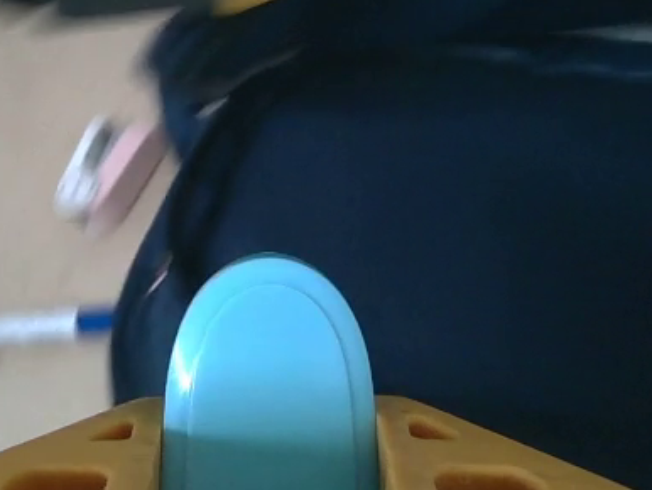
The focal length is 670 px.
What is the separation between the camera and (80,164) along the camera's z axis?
0.359 m

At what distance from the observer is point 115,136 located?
37.1cm

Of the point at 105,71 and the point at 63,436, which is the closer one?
the point at 63,436

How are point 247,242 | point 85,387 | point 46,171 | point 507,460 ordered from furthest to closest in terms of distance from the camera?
1. point 46,171
2. point 85,387
3. point 247,242
4. point 507,460

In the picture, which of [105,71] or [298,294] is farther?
[105,71]

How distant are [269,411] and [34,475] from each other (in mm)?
27

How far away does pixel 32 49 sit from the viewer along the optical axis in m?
0.468

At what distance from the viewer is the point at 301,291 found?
0.275 ft

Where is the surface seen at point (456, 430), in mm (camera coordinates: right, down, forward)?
(16, 22, 85)

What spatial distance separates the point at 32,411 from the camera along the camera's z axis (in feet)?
1.056

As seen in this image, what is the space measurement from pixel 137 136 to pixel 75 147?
0.220 ft

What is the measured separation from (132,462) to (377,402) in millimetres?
33

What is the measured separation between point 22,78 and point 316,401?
45.5 cm

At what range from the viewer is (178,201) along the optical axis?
0.221 meters

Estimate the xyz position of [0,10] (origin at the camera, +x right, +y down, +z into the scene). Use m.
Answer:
(-0.059, -0.042, 0.113)

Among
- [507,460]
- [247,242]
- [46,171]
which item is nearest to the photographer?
[507,460]

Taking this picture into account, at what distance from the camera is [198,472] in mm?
77

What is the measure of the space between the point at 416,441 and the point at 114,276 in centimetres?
29.7

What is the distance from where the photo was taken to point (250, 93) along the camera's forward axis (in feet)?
0.728

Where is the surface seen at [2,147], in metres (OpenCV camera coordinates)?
(-0.216, -0.064, 0.423)

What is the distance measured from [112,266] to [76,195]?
0.043m

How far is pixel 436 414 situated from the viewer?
0.088 metres

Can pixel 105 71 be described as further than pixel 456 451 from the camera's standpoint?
Yes
